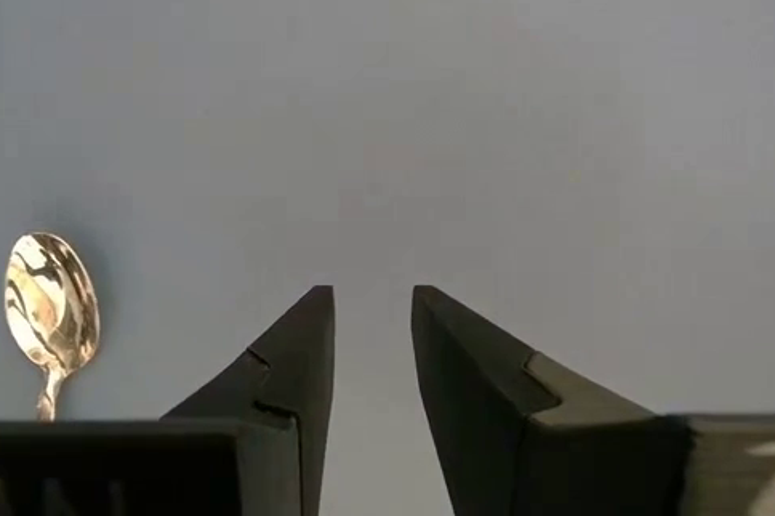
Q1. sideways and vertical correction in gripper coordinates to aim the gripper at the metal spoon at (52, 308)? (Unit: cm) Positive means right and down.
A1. (-11.1, 3.5)

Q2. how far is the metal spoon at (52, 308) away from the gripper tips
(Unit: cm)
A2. 13.3

